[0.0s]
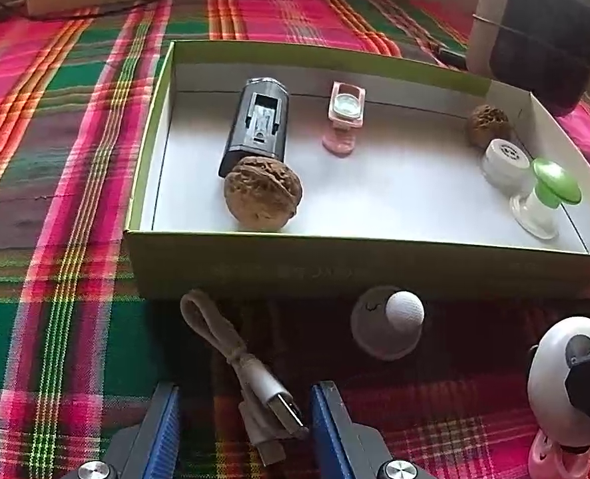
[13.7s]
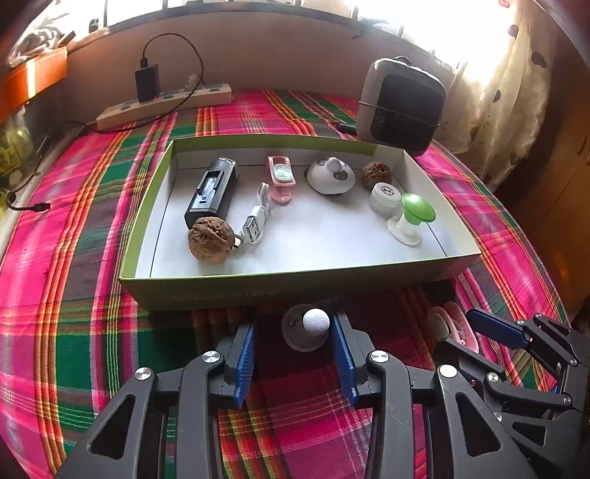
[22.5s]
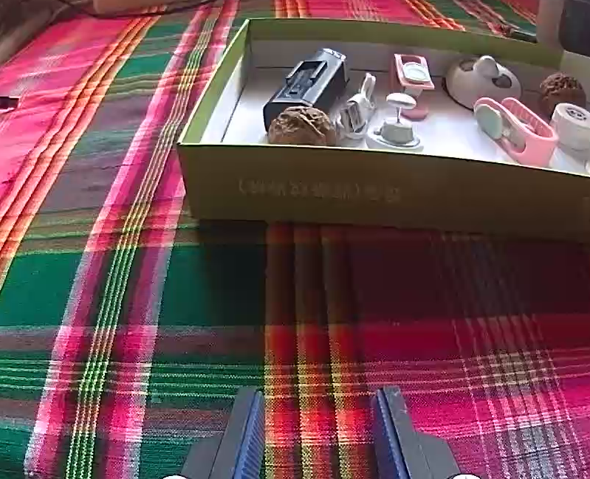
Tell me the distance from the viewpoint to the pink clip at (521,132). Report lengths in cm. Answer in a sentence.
The z-distance from the camera to the pink clip at (521,132) is 19.8 centimetres.
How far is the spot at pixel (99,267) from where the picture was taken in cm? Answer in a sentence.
Measured from the camera, the spot at pixel (99,267) is 16.6 centimetres away.
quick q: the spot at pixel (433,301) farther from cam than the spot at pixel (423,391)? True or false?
True.
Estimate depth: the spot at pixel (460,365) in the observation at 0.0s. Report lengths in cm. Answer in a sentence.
The range from the camera to the spot at pixel (460,365) in the observation at 0.0s is 14.3 centimetres.
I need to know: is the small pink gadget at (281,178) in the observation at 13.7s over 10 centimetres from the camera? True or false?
True.
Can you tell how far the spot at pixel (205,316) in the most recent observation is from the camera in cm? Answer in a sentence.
The camera sees the spot at pixel (205,316) in the most recent observation at a depth of 14.9 centimetres.
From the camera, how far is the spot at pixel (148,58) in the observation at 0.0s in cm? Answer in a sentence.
Relative to the camera, the spot at pixel (148,58) in the observation at 0.0s sits at a depth of 25.6 centimetres.
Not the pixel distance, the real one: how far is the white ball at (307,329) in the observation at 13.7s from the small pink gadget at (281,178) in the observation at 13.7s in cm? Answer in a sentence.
A string stretched from the white ball at (307,329) in the observation at 13.7s to the small pink gadget at (281,178) in the observation at 13.7s would measure 11.6 centimetres.
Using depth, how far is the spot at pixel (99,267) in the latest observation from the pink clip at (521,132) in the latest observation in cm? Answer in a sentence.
Measured in 3D, the distance from the spot at pixel (99,267) in the latest observation to the pink clip at (521,132) in the latest observation is 19.8 centimetres.
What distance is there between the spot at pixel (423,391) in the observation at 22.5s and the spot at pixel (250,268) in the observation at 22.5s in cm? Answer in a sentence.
The estimated distance from the spot at pixel (250,268) in the observation at 22.5s to the spot at pixel (423,391) in the observation at 22.5s is 7.4 centimetres.
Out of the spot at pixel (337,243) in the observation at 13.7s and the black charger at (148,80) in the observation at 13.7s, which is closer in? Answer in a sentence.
Of the black charger at (148,80) in the observation at 13.7s and the spot at pixel (337,243) in the observation at 13.7s, the one nearer the lens is the spot at pixel (337,243) in the observation at 13.7s.
